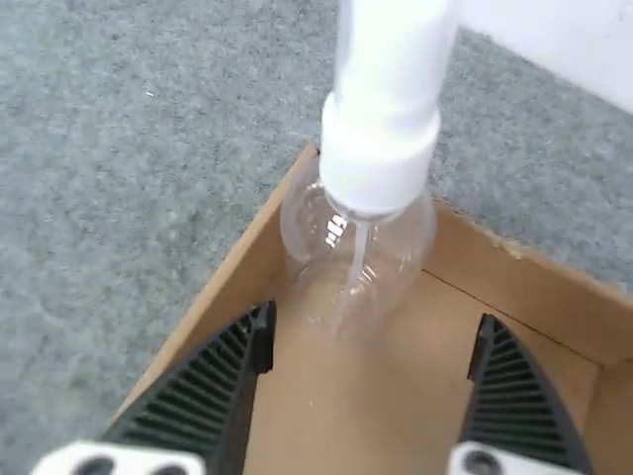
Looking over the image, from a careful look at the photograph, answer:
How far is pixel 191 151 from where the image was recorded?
0.725 feet

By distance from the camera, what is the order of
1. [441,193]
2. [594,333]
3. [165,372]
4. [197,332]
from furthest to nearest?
[441,193] → [594,333] → [197,332] → [165,372]

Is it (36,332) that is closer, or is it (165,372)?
(165,372)

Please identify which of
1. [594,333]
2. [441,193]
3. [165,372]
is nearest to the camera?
[165,372]

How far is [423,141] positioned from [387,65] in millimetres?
18

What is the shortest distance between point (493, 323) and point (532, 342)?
85 millimetres

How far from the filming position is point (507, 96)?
0.25m

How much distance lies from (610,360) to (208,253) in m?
0.17

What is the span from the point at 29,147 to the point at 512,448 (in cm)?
24.0

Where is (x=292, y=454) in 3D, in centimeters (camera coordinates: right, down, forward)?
(-1.3, 8.2, 16.9)

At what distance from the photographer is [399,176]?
9.2 cm

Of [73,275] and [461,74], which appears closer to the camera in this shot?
[73,275]

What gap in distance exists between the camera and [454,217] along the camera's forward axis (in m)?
0.16

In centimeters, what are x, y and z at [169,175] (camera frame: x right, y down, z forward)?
(-7.5, -3.0, 21.5)

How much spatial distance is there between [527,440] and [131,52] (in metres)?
0.26

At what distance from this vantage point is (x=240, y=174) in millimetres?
217

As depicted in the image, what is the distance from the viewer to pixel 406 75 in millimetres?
76

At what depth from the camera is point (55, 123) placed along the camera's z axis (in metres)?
0.23

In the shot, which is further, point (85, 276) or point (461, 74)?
point (461, 74)

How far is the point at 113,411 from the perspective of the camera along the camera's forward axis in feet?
0.57

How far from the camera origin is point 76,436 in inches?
6.69

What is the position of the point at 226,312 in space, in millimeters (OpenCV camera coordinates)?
(-34, 26, 155)

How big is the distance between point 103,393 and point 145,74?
161mm
